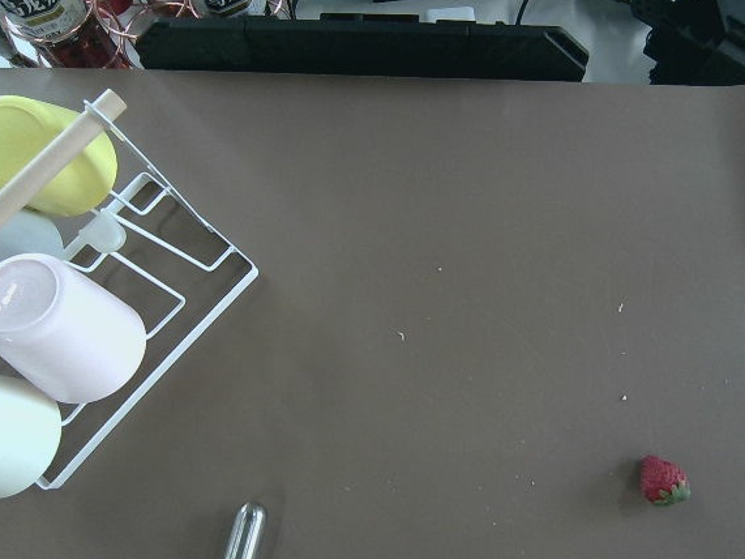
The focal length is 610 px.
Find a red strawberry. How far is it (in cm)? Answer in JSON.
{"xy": [664, 485], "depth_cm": 42.6}
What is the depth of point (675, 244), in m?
0.496
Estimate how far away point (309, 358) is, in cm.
48.0
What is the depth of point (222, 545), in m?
0.447
